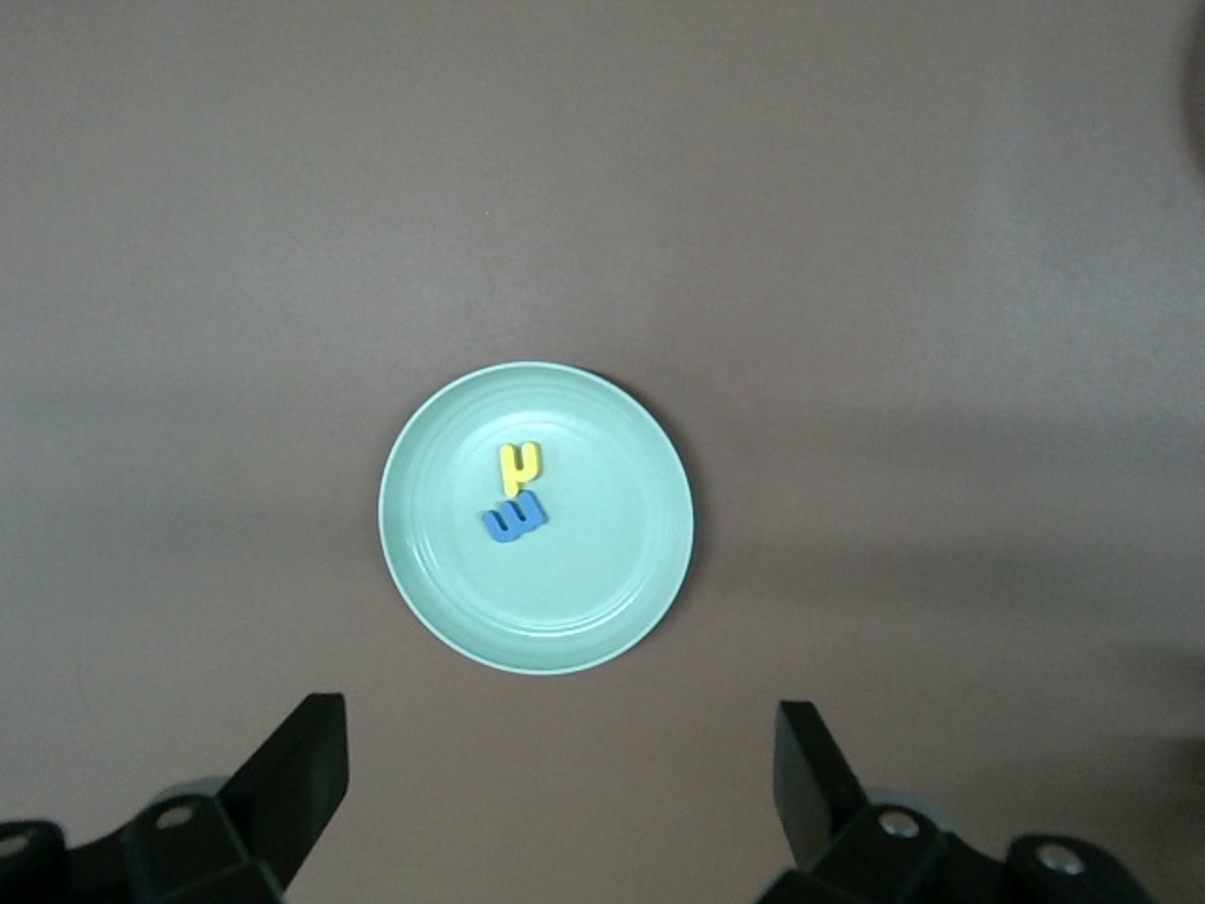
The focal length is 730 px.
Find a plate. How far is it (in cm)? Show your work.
Location: (550, 601)
Edges: (379, 517), (691, 517)
Apparent span = 691 − 379 = 312 px
Actual span ≈ 19.8 cm
Depth = focal length × actual span / apparent span = 730 × 19.8 / 312 = 46.3 cm
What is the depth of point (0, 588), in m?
0.530
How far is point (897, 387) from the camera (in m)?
0.446
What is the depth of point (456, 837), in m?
0.520
